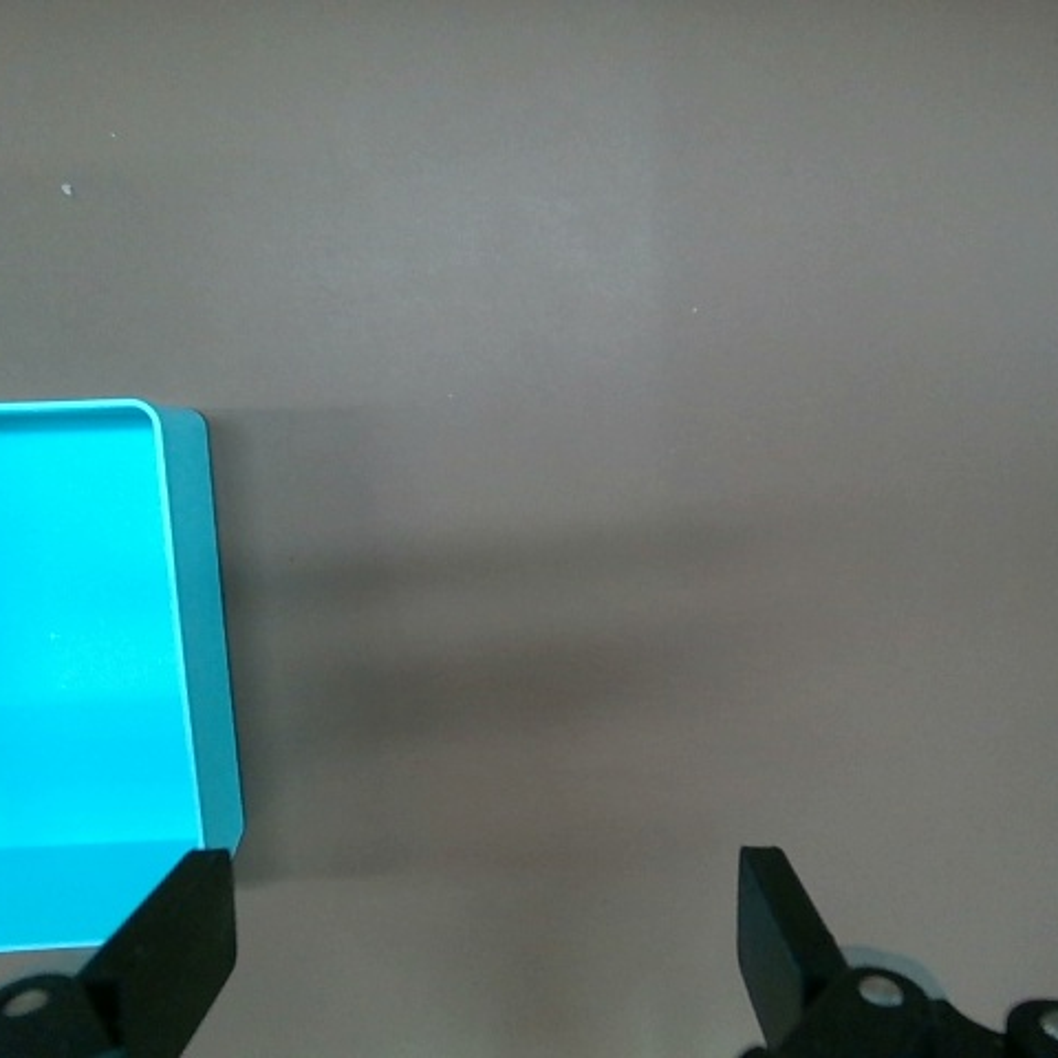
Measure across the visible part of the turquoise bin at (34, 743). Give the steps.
Physical size ~ 32.9 cm
Edges: (23, 404), (38, 946)
Size in pixels = sqrt((38 - 23)**2 + (946 - 404)**2) = 542 px
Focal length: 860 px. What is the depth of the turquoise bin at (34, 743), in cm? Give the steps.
Distance = focal length * physical size / size in pixels = 860 * 32.9 / 542 = 52.2 cm
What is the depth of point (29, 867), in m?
0.570
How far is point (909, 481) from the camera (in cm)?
57.8
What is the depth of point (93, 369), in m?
0.531
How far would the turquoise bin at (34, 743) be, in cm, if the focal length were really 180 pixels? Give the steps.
Distance = focal length * physical size / size in pixels = 180 * 32.9 / 542 = 10.9 cm
